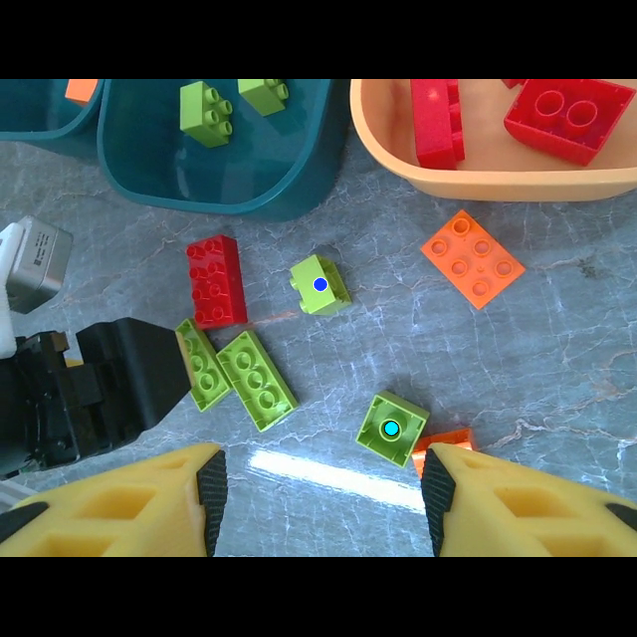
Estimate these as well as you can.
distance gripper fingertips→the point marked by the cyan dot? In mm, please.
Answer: 143 millimeters.
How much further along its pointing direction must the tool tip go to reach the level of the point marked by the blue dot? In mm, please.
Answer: 147 millimeters.
